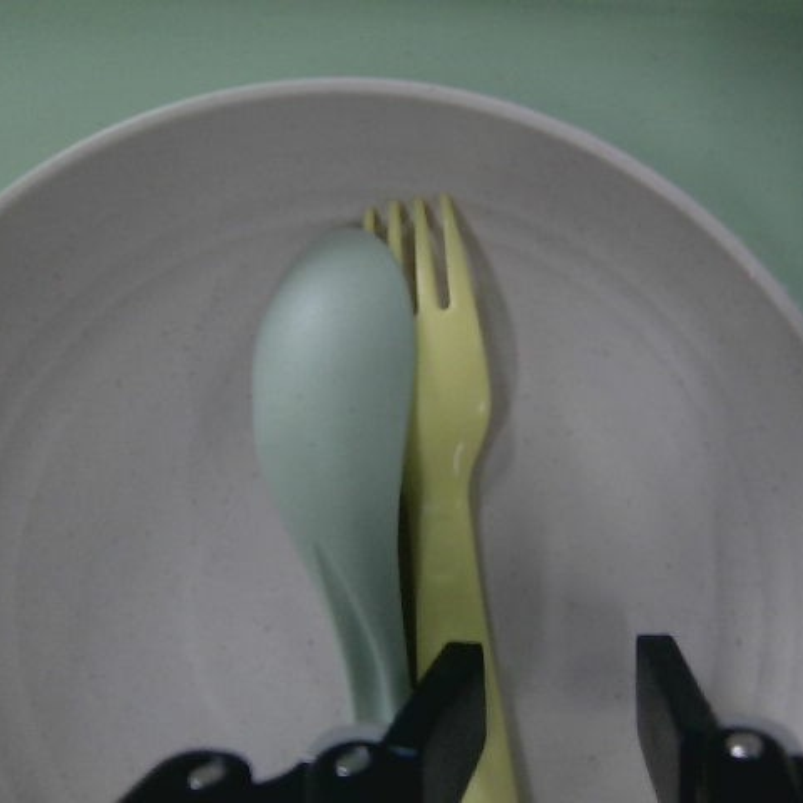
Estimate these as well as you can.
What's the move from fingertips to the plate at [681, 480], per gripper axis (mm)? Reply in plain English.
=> The three-part move needed to put the fingertips on the plate at [681, 480] is 27 millimeters to the right, 41 millimeters up and 7 millimeters forward.
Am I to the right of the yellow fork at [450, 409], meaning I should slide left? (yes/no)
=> Yes.
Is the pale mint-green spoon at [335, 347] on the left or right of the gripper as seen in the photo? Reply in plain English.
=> Horizontally, the pale mint-green spoon at [335, 347] is offset from the gripper to the left.
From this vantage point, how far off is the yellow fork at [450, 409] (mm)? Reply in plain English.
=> The range from the camera to the yellow fork at [450, 409] is 158 millimeters.
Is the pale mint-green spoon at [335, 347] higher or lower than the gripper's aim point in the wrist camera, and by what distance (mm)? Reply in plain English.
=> For the arm to point straight at the pale mint-green spoon at [335, 347], its up/down shift in the gripper's own frame is 69 millimeters up.
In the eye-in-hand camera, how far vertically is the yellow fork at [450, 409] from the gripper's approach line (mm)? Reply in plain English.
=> The TCP, moving up or down in the tool frame to center on the yellow fork at [450, 409], needs to go 57 millimeters up.
